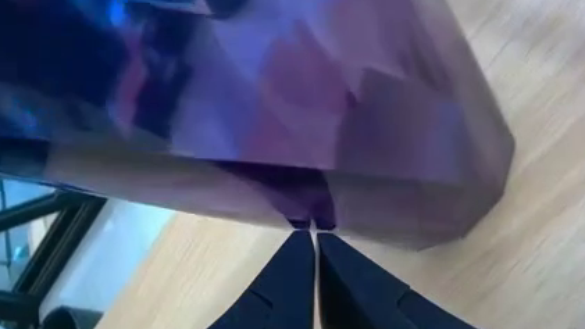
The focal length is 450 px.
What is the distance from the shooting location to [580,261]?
0.123 m

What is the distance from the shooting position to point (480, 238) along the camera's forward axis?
0.141 meters

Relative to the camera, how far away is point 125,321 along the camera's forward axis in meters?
0.241

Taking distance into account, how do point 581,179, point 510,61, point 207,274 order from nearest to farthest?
point 581,179, point 510,61, point 207,274

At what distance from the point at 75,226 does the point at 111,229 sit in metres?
0.080

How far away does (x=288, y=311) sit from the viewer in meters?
0.066

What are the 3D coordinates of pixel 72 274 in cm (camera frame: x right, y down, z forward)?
(-30.2, 15.1, 60.6)

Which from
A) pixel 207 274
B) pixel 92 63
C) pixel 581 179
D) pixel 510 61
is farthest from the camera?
pixel 207 274

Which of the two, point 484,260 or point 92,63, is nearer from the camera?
point 92,63

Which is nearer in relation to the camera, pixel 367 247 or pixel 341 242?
pixel 341 242

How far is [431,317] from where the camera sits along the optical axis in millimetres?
67

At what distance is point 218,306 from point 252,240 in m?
0.033

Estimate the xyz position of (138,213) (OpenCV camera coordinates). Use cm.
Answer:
(-18.7, 5.9, 54.1)

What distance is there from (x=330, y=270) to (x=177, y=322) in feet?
0.487

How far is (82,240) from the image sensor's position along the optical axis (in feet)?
2.021

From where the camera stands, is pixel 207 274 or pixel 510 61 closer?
pixel 510 61

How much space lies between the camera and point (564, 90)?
137mm

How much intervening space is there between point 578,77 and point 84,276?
60.0 centimetres

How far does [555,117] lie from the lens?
0.137 metres

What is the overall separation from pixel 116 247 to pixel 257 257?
420 mm

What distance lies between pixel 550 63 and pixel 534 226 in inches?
2.04

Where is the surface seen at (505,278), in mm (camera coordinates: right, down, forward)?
(63, 34, 133)

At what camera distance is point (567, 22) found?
14.2 centimetres
